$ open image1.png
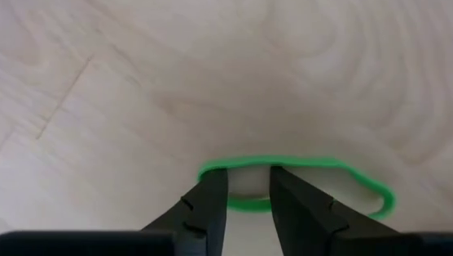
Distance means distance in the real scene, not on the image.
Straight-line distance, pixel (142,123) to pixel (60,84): 3.5 cm.
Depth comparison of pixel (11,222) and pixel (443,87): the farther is pixel (11,222).
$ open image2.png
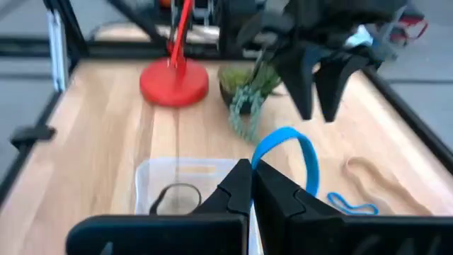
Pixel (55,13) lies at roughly 45.1 cm from the camera.
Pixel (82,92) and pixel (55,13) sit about 16.2 cm from each other.
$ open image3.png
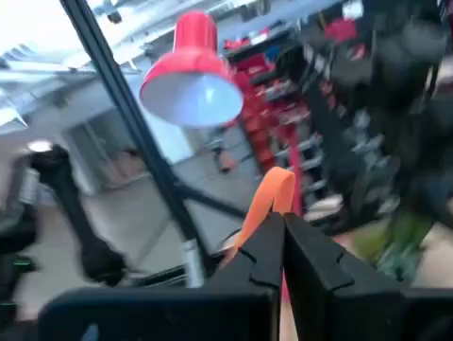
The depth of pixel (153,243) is 347.4 cm.
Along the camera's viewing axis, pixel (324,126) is 60.6 cm out.
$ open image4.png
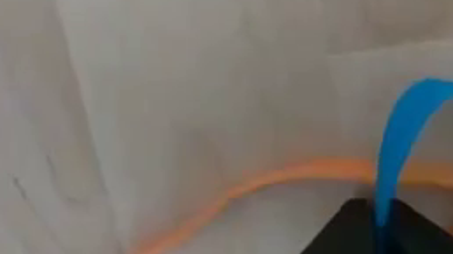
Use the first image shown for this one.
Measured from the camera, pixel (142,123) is 10.2 cm away.
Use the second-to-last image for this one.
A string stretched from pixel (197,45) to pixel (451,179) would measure 31.8 cm.
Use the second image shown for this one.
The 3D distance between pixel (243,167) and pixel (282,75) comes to 19.1 cm.
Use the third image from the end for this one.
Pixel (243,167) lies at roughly 9.4 cm from the camera.
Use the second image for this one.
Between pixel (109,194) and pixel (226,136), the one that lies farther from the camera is pixel (226,136).
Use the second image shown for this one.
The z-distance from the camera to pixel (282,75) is 26.0 cm.
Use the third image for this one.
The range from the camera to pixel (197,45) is 37.7 cm.
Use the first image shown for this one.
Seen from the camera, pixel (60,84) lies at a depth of 10.0 cm.
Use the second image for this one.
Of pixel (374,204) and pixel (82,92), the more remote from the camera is pixel (82,92).
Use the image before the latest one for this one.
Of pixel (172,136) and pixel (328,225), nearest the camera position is pixel (328,225).
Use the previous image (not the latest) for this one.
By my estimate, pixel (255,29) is 418.2 cm from the camera.
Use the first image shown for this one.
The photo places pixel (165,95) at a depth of 9.8 cm.
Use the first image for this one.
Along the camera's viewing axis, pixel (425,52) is 8.8 cm out.
